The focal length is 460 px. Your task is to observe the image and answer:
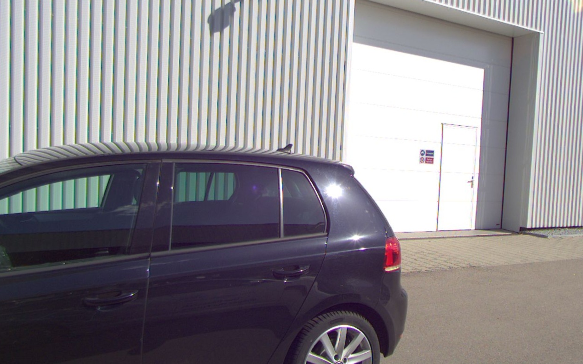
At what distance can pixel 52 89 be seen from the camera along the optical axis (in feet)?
19.2

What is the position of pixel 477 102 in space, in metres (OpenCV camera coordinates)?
(4.25, -1.75, 10.43)

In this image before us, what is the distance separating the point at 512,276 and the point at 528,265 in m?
0.85

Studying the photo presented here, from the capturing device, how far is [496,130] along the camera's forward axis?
10782mm

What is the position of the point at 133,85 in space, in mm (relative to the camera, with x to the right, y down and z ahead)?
(-2198, -1288, 6375)

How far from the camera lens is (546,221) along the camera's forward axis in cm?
1080

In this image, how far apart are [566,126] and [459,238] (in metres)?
4.52

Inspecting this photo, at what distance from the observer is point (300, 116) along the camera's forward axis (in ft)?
24.9

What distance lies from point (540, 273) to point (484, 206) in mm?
4485

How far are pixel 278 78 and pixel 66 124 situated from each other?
124 inches

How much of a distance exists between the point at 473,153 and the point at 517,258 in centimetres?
363

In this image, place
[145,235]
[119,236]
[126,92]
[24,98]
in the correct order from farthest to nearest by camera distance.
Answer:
[126,92] > [24,98] > [119,236] > [145,235]

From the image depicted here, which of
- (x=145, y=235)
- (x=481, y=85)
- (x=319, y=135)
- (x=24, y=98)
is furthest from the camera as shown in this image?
(x=481, y=85)

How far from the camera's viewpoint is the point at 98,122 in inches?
243

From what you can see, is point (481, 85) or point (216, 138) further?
point (481, 85)

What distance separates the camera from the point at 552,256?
7691mm

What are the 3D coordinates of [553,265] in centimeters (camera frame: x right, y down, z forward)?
(403, 123, 699)

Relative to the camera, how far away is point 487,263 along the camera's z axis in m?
6.88

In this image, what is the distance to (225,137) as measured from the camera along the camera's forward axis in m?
6.98

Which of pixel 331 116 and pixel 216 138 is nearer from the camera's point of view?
pixel 216 138

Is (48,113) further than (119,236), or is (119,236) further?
(48,113)

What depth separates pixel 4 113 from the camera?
18.6 ft

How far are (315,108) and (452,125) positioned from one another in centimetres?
394
